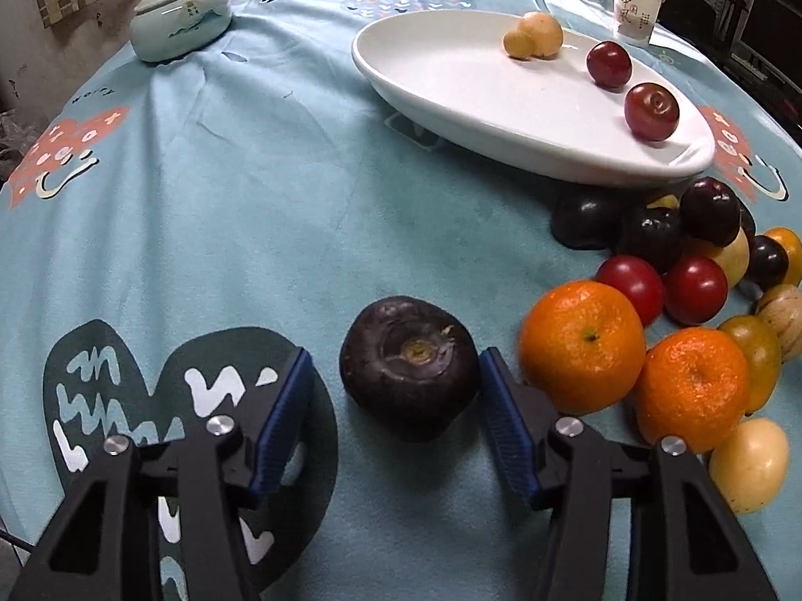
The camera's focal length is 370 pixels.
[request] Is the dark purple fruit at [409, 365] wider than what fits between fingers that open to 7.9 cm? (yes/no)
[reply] no
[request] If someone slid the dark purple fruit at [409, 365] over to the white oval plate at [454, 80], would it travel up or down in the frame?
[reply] up
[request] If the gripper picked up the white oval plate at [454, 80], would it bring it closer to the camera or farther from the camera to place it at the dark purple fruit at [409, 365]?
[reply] closer
